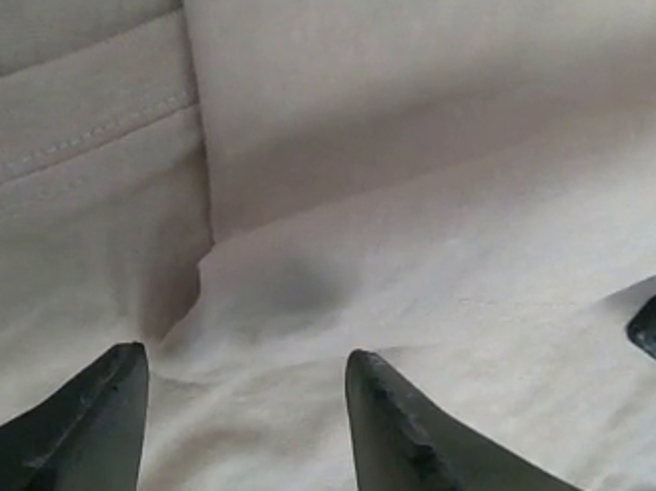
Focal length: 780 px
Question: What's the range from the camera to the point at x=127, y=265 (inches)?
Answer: 5.9 in

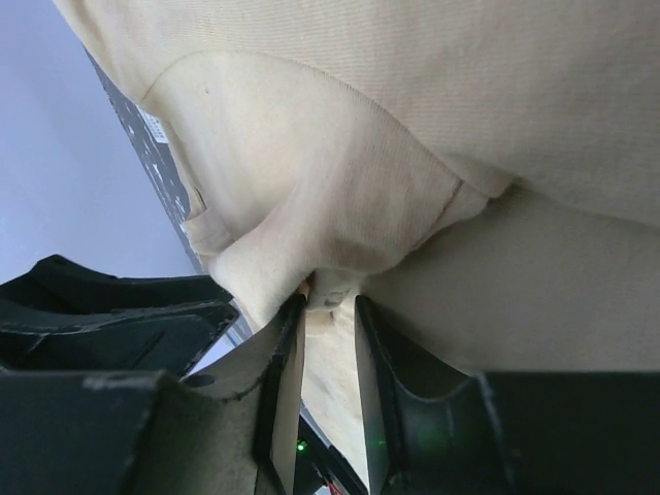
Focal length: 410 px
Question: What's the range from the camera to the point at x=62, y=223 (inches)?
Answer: 18.1 in

